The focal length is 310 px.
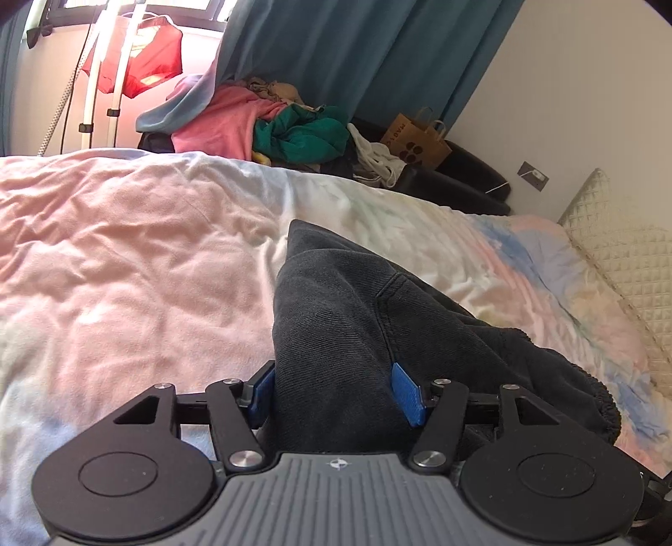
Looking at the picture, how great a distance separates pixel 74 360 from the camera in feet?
0.505

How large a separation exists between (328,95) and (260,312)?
4.622ft

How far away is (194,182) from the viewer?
330 millimetres

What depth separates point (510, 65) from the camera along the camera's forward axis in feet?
4.144

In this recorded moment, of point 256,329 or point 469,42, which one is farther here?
point 469,42

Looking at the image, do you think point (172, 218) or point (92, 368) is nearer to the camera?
point (92, 368)

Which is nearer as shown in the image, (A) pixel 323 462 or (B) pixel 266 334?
(A) pixel 323 462

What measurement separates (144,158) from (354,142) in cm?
92.3

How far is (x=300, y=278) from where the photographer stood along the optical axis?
7.27 inches

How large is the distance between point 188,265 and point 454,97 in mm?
1925

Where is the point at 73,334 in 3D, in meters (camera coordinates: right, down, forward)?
(-0.194, 0.029, 0.164)

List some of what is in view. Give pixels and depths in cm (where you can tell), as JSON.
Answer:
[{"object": "rack", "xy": [123, 64]}, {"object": "quilted pillow", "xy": [630, 252]}, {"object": "dark grey trousers", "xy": [357, 319]}, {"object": "paper bag", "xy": [416, 143], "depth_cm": 140.7}, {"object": "bed cover", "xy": [126, 261], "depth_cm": 22.9}, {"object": "teal curtain", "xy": [357, 51], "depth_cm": 115.4}]

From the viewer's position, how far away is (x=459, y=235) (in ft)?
2.045

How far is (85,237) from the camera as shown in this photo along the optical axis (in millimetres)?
217

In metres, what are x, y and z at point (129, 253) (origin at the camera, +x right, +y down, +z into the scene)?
(-0.189, -0.037, 0.235)

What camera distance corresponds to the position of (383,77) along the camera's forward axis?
1.315m

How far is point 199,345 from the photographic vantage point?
214mm

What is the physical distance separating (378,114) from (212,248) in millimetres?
1526
